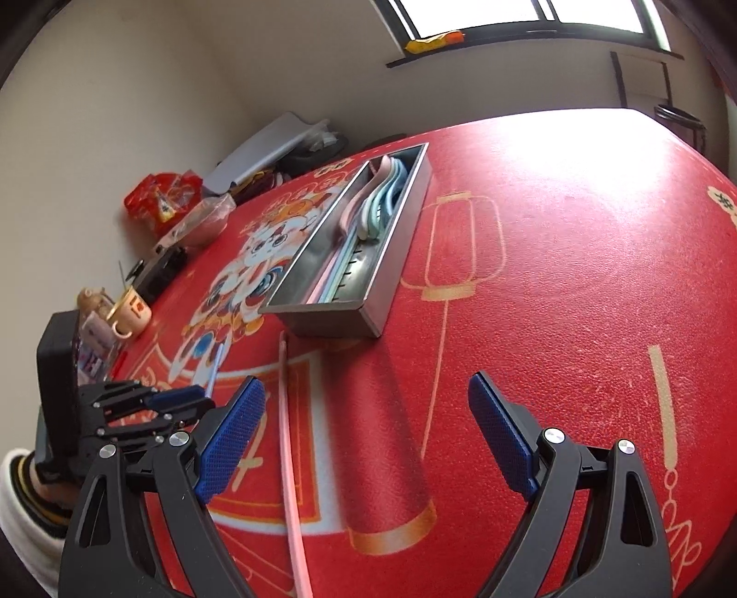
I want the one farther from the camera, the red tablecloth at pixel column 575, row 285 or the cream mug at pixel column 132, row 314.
The cream mug

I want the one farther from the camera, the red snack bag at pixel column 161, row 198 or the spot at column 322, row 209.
The red snack bag at pixel column 161, row 198

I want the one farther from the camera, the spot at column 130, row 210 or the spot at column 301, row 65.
The spot at column 301, row 65

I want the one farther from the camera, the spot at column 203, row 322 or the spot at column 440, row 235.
The spot at column 203, row 322

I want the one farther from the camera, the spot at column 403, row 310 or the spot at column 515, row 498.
The spot at column 403, row 310

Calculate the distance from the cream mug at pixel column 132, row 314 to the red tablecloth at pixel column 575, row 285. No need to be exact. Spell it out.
Sixty-nine centimetres

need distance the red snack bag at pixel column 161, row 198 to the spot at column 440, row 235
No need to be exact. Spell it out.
Ninety-one centimetres

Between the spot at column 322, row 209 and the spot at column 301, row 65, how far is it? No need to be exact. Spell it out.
One hundred thirteen centimetres

